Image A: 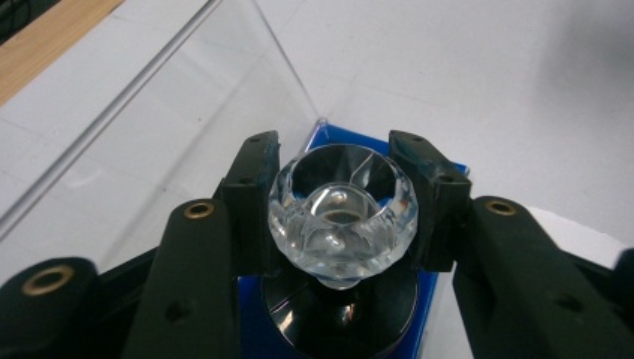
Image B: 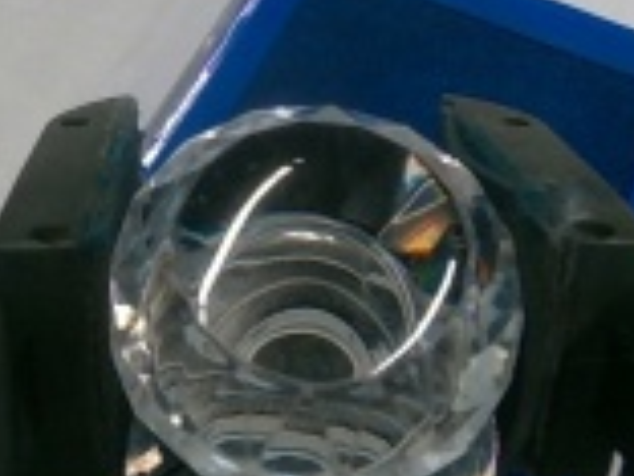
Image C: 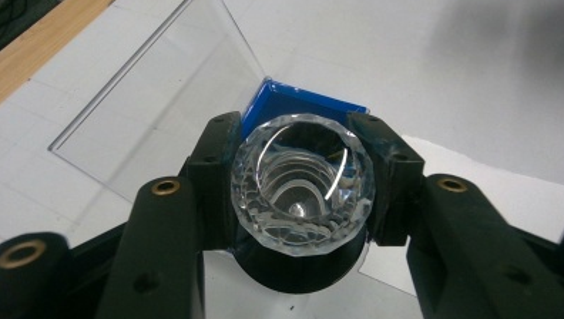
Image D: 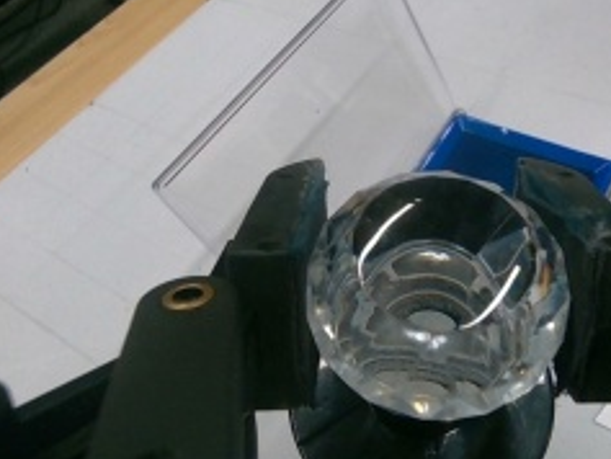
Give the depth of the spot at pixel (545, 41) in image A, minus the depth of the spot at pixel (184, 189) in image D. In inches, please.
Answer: 1.5 in.
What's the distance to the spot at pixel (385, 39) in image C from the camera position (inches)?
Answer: 11.3 in.
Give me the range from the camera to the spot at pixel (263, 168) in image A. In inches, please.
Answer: 3.5 in.
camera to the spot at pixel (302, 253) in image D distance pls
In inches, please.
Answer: 3.4 in.
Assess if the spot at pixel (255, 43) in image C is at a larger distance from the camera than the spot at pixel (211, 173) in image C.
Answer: Yes.
